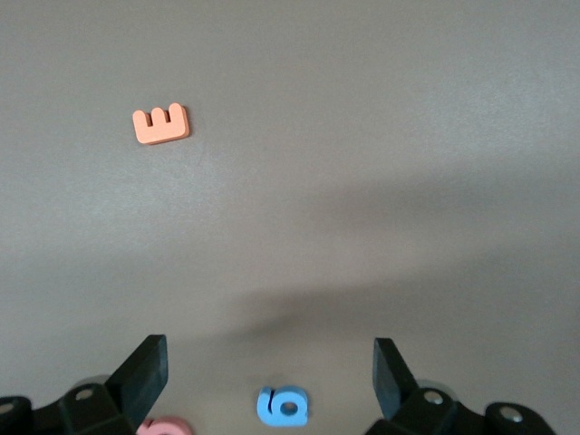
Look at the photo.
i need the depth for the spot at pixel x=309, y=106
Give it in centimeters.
around 22.0 centimeters
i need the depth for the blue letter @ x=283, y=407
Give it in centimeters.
around 23.3 centimeters
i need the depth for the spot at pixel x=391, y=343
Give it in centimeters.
around 14.2 centimeters
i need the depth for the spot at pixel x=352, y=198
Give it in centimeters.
around 22.4 centimeters
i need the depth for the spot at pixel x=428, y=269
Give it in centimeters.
around 22.7 centimeters
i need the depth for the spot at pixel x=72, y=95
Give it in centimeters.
around 22.3 centimeters
